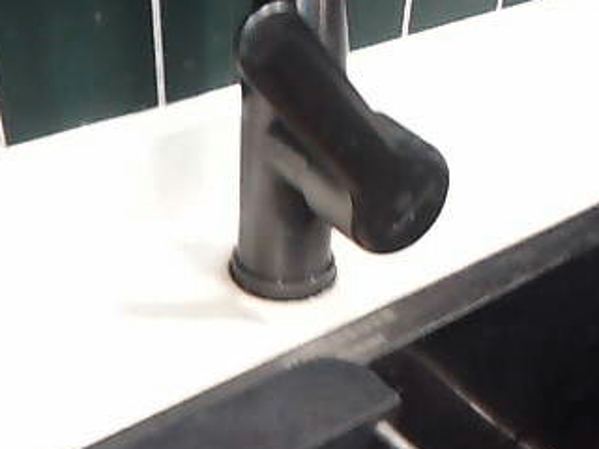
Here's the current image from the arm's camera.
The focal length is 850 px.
Camera-to-spot at pixel (581,0) range? Reply in plain English.
It's roughly 56.1 cm from the lens.
Which is closer to the camera if you compare the spot at pixel (115,257) and the faucet seen at (300,178)? Reply in plain English.
The faucet seen at (300,178).
The spot at pixel (442,100) — depth? Reply in plain English.
About 50.6 cm from the camera.
Does the gap between the lens and the spot at pixel (25,105) exceed 20 cm? (Y/N)
Y
What distance is the spot at pixel (528,307) from the camera at? Reply in plain English.
I'd estimate 39.3 cm.
which of the spot at pixel (476,225) and the spot at pixel (337,225) does the camera see from farther away
Reply in plain English.
The spot at pixel (476,225) is farther.
